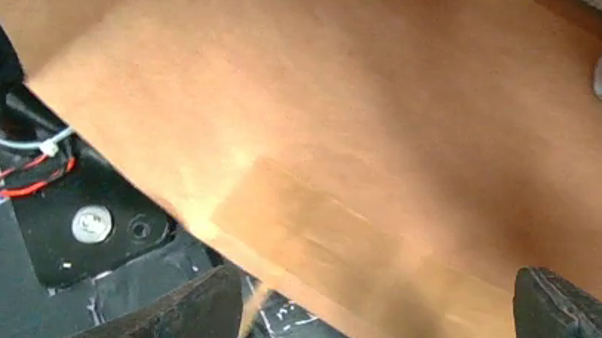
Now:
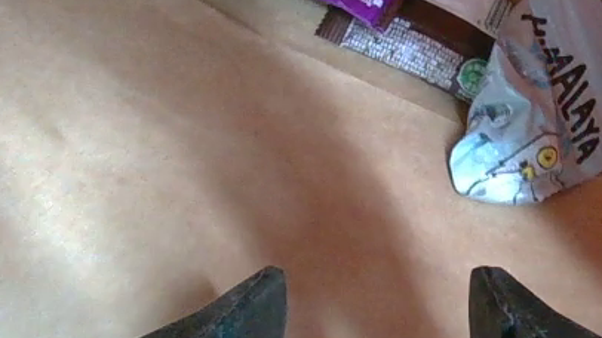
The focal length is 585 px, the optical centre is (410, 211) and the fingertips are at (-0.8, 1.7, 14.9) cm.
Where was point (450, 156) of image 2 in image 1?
[595, 66]
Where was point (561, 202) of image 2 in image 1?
out of view
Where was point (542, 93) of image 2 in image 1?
out of view
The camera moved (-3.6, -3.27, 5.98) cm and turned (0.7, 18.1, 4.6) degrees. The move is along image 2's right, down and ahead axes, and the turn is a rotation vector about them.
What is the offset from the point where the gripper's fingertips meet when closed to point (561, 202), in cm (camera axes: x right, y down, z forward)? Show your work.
Same point in image 1: out of view, so can't triangulate
Depth ~ 26.7 cm
Right of the camera = (x - centre x) * depth / focal length = (561 - 410) * 26.7 / 585 = 6.9 cm
Down from the camera = (y - centre y) * depth / focal length = (202 - 211) * 26.7 / 585 = -0.4 cm
Offset = (right, down, depth) - fingertips = (6.9, -0.4, 26.7) - (-0.8, 1.7, 14.9) = (7.7, -2.1, 11.8) cm
Between the fingers? no
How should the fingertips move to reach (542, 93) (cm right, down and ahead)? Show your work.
Same point in image 1: out of view, so can't triangulate
Depth ~ 25.8 cm
Right of the camera = (x - centre x) * depth / focal length = (542 - 410) * 25.8 / 585 = 5.8 cm
Down from the camera = (y - centre y) * depth / focal length = (93 - 211) * 25.8 / 585 = -5.2 cm
Offset = (right, down, depth) - fingertips = (5.8, -5.2, 25.8) - (-0.8, 1.7, 14.9) = (6.6, -6.9, 10.9) cm
Between the fingers? no
